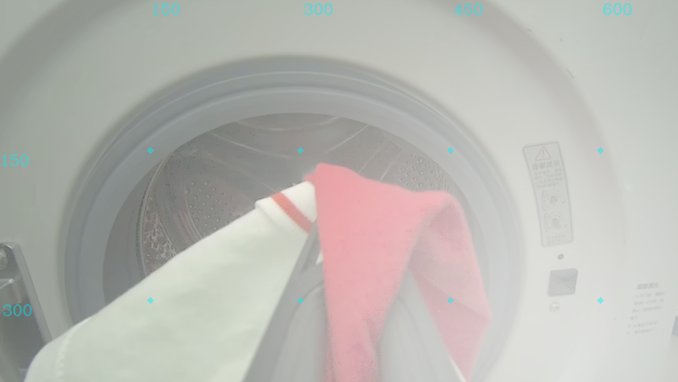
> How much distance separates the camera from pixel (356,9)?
20.5 centimetres
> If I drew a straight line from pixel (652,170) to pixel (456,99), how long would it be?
14.6 centimetres
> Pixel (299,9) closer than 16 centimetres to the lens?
no
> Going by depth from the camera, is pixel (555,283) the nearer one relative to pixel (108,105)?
no
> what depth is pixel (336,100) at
22.3 centimetres
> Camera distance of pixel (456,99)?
22.4 centimetres
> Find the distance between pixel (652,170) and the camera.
22.8 centimetres
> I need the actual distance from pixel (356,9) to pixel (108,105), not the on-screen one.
15.9 centimetres
